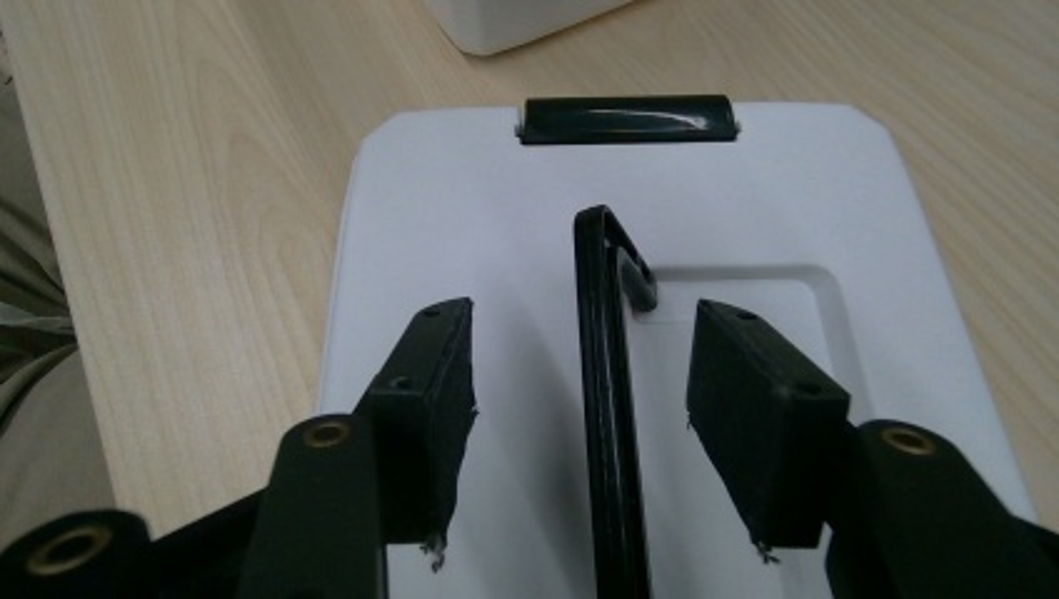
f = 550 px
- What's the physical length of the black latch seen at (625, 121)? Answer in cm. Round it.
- approx. 7 cm
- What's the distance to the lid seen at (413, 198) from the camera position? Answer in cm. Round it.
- approx. 16 cm
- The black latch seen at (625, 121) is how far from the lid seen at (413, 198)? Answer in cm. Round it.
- approx. 7 cm
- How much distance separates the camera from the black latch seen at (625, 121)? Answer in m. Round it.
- approx. 0.17 m
